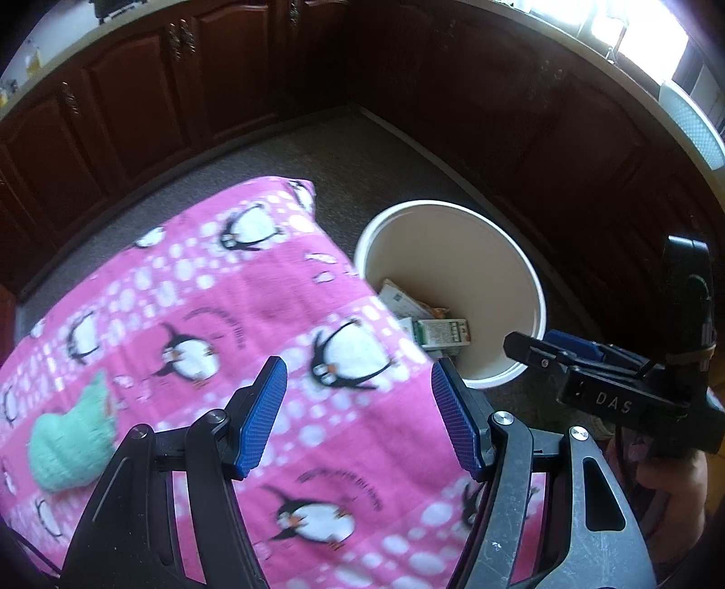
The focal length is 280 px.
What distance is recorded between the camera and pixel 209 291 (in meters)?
0.193

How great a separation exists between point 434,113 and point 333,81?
51.1 centimetres

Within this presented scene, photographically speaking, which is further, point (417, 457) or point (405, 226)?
point (405, 226)

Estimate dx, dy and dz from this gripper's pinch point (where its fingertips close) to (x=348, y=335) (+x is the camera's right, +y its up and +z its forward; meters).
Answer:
(-0.007, 0.009, 0.059)

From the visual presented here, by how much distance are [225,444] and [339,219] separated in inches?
36.25

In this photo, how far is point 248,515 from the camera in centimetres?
12.8

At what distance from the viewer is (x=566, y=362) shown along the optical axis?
4.95 inches

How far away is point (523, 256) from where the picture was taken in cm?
36.3

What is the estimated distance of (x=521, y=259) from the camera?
36.4 centimetres

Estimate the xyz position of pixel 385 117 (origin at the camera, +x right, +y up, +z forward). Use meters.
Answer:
(0.129, 0.870, 1.153)

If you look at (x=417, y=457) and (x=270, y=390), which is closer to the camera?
(x=270, y=390)

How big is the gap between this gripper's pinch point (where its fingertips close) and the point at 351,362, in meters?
0.051

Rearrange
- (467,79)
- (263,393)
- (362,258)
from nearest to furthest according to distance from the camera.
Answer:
(263,393)
(362,258)
(467,79)

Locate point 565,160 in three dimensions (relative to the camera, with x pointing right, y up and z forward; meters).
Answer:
(0.645, 0.427, 0.619)

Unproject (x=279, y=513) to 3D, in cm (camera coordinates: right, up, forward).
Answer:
(-5.0, -13.7, 13.2)

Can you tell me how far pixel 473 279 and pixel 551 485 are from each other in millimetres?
436

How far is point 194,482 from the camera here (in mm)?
47

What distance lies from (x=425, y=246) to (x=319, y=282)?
0.935ft

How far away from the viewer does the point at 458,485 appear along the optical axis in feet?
0.464

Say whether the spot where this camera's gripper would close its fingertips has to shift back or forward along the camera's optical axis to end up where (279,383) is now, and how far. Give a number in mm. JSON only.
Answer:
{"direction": "back", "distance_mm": 21}

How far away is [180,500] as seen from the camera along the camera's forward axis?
12.3 cm

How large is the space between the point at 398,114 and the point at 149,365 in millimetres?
1325

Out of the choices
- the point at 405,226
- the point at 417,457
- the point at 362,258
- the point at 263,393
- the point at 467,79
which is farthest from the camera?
the point at 467,79

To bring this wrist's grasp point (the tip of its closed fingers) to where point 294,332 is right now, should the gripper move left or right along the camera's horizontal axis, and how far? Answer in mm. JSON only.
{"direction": "left", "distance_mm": 44}

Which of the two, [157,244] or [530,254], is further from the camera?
[530,254]

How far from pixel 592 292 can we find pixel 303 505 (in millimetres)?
1097

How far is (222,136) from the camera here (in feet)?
3.062
